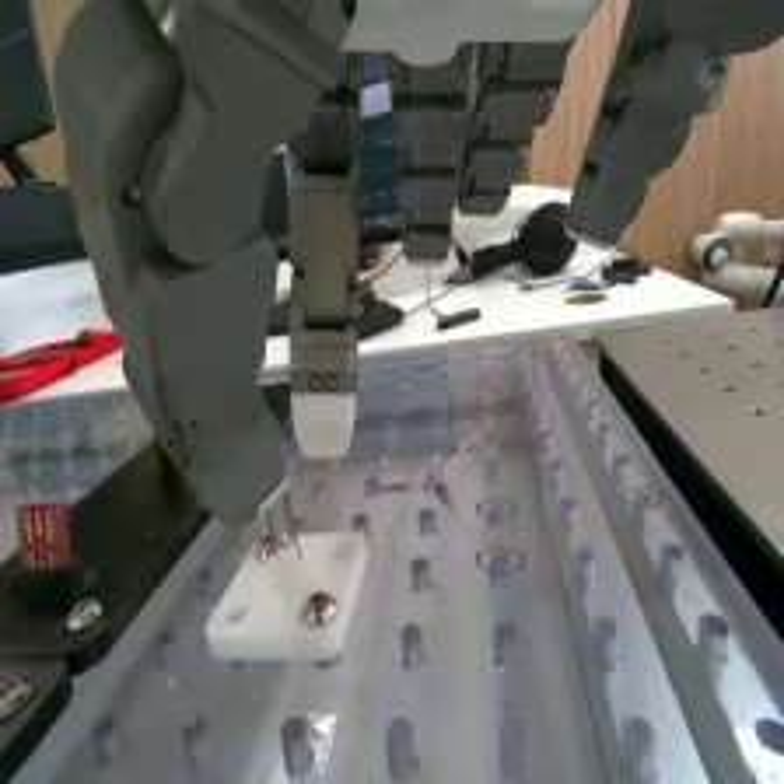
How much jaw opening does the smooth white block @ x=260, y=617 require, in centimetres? roughly 3.9 cm
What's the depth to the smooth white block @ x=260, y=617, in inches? roughly 5.2 in
